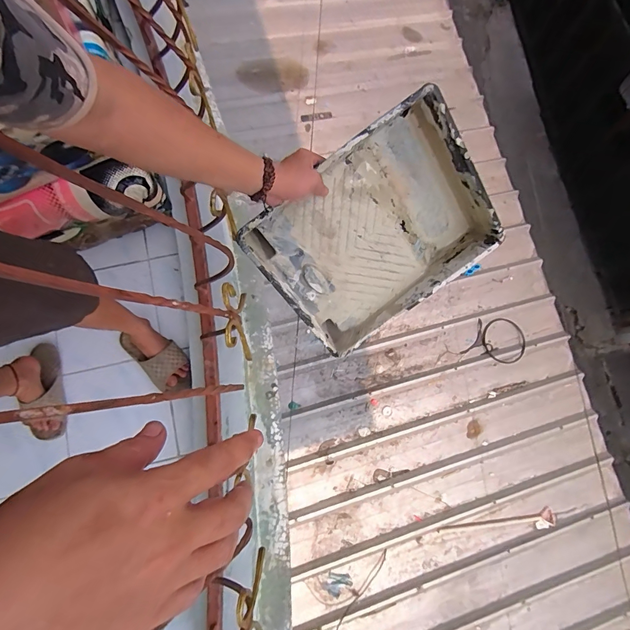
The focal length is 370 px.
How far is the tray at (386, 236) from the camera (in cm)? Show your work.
Endpoints: (279, 294), (468, 153)
True size ~ 38.3 cm
Apparent size = sqrt((468 - 279)**2 + (294 - 153)**2) = 236 px
Depth = focal length * true size / apparent size = 370 * 38.3 / 236 = 60.0 cm
